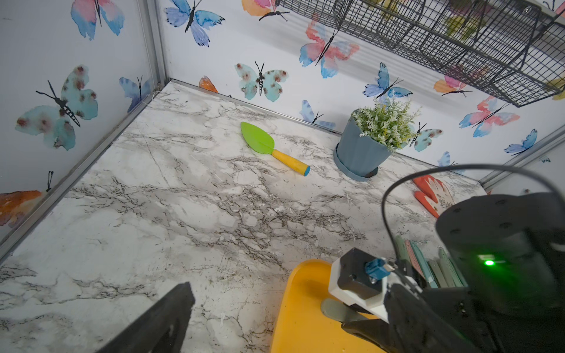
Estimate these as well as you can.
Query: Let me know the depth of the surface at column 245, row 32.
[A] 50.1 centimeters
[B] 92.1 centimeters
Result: [A]
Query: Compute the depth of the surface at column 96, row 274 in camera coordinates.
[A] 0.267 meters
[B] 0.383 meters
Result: [A]
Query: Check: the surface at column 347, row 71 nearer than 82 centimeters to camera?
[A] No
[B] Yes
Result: [B]
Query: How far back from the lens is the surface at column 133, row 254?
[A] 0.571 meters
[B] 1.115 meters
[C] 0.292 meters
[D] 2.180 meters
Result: [C]
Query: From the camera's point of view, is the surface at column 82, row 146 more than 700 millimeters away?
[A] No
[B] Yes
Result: [A]
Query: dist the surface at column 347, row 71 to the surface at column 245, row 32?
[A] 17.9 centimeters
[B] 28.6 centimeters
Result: [B]
